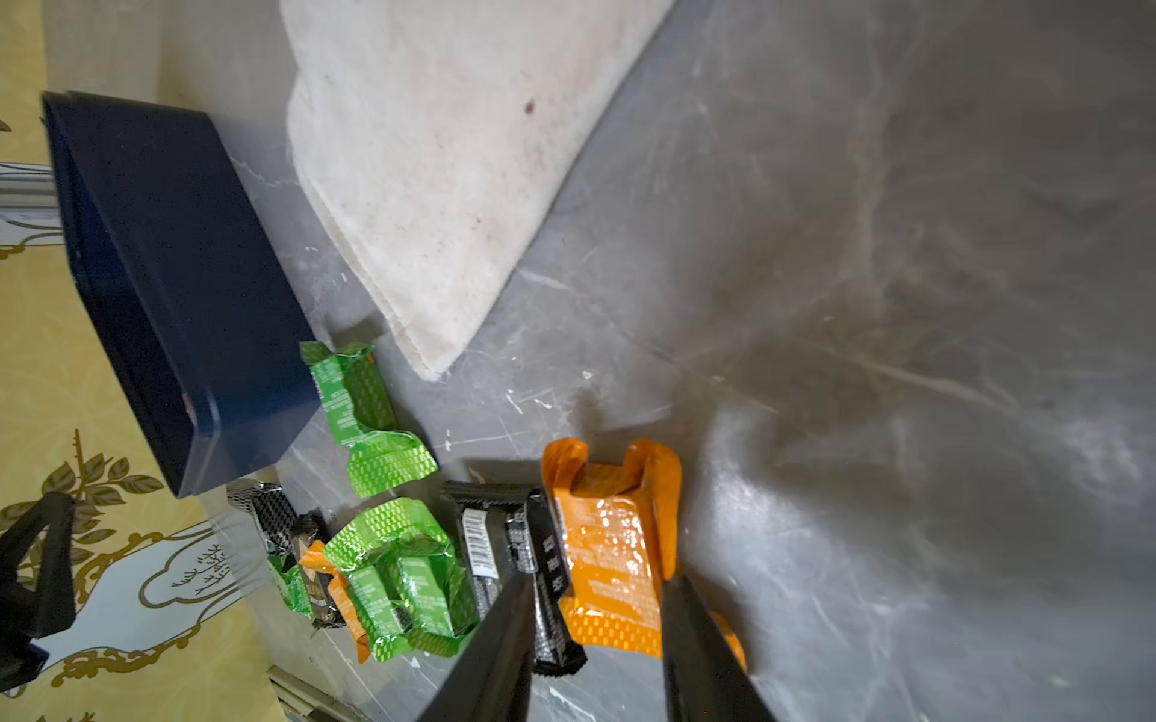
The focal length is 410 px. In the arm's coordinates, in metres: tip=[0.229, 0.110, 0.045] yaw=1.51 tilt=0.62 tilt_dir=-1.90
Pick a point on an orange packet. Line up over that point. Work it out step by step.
Orange packet: pixel (613, 550)
Spot straight below the gripper: (637, 536)
Error right in the picture ≈ -0.007 m
Error up in the picture ≈ -0.008 m
Picture right, in the arm's axes = (cos(yaw), sin(yaw)) = (cos(1.51), sin(1.51)) = (0.061, 0.998)
Picture up, in the arm's axes = (-sin(yaw), cos(yaw)) = (-0.998, 0.061)
Move = error right × picture right + error up × picture up = -0.007 × (0.061, 0.998) + (-0.008) × (-0.998, 0.061) = (0.008, -0.007) m
New position = tip + move = (0.229, 0.110) + (0.008, -0.007) = (0.237, 0.103) m
Length of the move = √(0.008² + (-0.007)²) = 0.011 m
Lined up already (within 0.02 m)? 0.011 < 0.02, so yes
